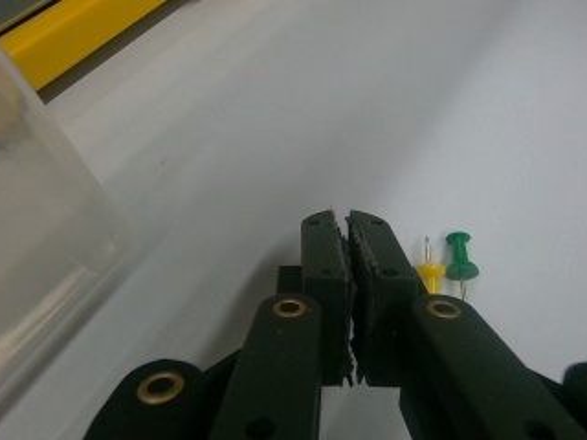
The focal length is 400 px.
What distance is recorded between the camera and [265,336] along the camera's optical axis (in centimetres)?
6.3

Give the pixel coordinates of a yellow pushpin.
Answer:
(430,274)

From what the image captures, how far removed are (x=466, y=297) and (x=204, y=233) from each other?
0.269 ft

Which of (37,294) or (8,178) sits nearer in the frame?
(37,294)

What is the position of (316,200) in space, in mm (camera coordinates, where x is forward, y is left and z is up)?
(132, -8, 6)

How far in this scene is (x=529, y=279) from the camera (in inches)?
4.63

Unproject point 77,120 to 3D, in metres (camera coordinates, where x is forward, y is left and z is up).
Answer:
(0.151, 0.081, 0.038)

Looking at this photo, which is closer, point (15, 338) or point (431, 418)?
point (431, 418)

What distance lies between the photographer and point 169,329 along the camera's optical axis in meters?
0.112

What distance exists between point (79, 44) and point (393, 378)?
154mm

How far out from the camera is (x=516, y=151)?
141mm

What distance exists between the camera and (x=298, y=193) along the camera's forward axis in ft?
0.440

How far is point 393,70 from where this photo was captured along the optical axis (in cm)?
16.3

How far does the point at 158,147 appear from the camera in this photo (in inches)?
5.68

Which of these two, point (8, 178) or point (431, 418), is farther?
point (8, 178)

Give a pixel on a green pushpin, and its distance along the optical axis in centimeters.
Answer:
(463, 263), 11.6 centimeters

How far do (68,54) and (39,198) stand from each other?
0.178 feet

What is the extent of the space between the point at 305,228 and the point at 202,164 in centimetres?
6.4

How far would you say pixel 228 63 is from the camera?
166 millimetres
